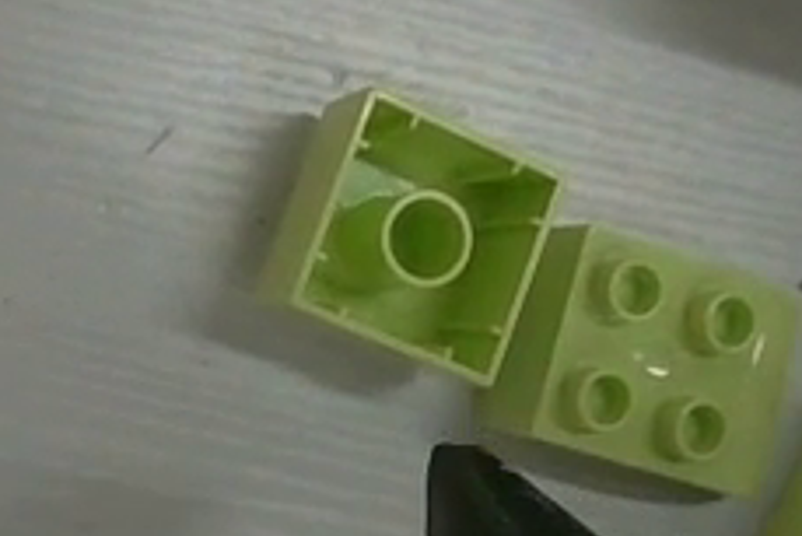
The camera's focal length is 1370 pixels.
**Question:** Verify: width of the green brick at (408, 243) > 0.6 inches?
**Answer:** Yep.

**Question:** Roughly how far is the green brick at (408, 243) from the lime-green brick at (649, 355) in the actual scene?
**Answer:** They're about 1.5 inches apart.

